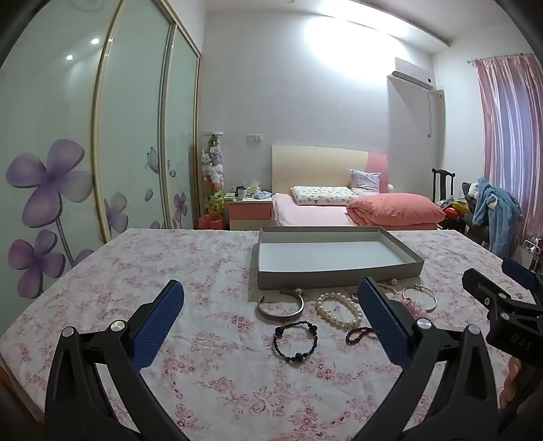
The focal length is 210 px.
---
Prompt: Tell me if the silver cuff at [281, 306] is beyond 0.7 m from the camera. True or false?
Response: False.

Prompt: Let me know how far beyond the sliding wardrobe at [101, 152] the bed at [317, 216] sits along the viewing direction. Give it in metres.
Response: 0.94 m.

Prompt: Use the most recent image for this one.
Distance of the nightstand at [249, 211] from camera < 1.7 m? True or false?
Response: False.

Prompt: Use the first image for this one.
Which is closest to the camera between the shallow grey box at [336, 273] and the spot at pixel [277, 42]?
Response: The shallow grey box at [336, 273].

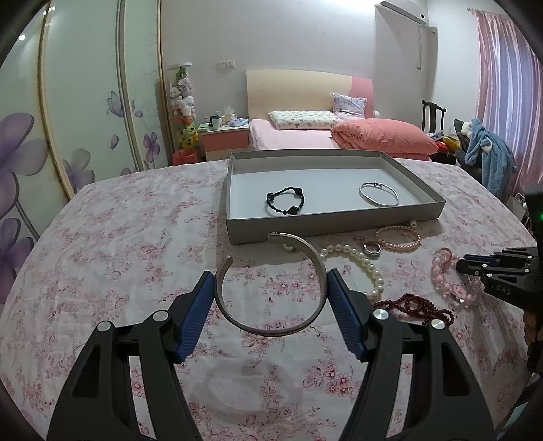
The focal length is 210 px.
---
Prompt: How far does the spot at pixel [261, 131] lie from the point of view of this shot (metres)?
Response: 1.67 m.

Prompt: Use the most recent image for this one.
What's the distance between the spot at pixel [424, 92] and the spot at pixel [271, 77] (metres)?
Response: 2.27 m.

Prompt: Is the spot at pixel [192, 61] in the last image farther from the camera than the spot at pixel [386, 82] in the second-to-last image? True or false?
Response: False.

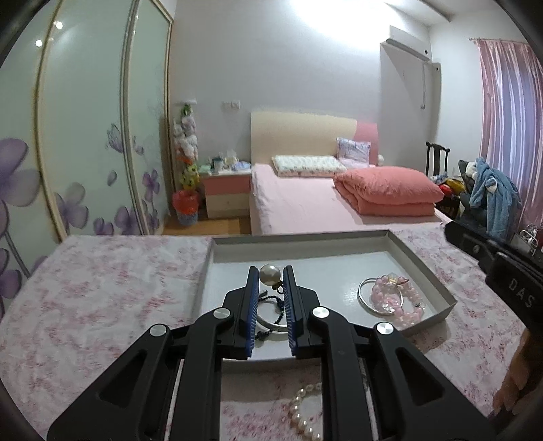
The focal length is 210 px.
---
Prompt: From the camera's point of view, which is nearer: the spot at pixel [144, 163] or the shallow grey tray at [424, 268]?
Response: The shallow grey tray at [424, 268].

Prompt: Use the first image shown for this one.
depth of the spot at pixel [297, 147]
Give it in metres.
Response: 2.24 m.

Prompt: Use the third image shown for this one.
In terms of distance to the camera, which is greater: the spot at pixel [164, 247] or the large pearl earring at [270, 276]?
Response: The spot at pixel [164, 247].

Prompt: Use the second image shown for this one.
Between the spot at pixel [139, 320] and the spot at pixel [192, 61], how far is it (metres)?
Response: 2.31 m.

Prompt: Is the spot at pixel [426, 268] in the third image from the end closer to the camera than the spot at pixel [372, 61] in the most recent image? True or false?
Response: True.

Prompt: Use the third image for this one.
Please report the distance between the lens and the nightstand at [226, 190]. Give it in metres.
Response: 1.91 m.

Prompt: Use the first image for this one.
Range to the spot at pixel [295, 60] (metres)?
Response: 1.96 m.

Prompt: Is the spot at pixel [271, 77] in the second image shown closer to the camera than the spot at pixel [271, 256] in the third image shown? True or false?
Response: False.

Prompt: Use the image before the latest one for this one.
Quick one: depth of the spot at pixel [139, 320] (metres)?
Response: 0.15 m.

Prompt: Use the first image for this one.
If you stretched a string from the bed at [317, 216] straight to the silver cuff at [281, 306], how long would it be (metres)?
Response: 1.44 m.

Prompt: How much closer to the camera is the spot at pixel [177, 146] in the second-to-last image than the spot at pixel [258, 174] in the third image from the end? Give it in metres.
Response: 0.35 m.

